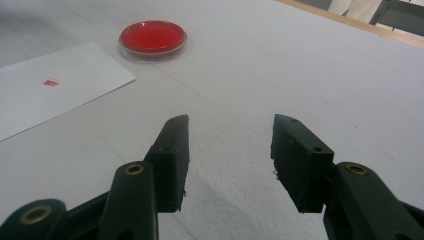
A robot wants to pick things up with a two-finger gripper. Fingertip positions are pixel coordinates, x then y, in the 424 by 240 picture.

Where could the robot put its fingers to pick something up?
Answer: [[116, 46], [190, 41]]

